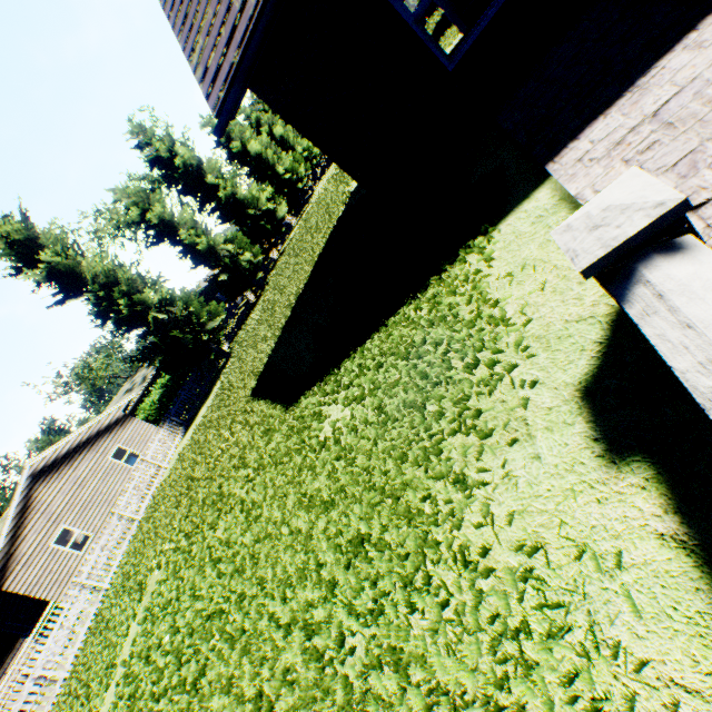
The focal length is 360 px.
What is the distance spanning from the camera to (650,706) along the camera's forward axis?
4.44 feet

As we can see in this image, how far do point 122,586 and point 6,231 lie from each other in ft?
50.6

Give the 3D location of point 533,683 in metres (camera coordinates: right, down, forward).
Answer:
(0.79, 1.46, 1.59)

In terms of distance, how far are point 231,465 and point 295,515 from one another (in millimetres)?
3748

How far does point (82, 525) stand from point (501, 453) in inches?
977

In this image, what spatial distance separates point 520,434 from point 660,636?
1087 millimetres

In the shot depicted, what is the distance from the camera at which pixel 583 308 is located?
2371mm

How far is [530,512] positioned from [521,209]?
9.18 feet

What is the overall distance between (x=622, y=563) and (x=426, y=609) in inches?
46.4

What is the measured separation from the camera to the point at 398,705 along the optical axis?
6.61 feet

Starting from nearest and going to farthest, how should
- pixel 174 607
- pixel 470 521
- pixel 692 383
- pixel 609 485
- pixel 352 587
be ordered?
pixel 692 383 < pixel 609 485 < pixel 470 521 < pixel 352 587 < pixel 174 607

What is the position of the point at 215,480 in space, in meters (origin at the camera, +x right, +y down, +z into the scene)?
(-3.06, 2.70, 7.74)

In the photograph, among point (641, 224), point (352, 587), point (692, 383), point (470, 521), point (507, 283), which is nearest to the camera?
point (692, 383)

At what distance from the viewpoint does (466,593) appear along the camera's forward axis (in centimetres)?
209

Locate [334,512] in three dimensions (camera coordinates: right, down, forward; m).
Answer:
(-0.21, 1.51, 3.45)

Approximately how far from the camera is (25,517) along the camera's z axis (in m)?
18.2

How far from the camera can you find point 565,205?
9.78 feet

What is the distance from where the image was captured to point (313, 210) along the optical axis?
81.8 ft

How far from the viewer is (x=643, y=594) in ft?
4.96

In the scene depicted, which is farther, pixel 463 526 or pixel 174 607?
pixel 174 607

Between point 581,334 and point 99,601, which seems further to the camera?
point 99,601

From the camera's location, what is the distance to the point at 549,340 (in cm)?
249

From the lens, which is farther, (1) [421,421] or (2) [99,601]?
(2) [99,601]
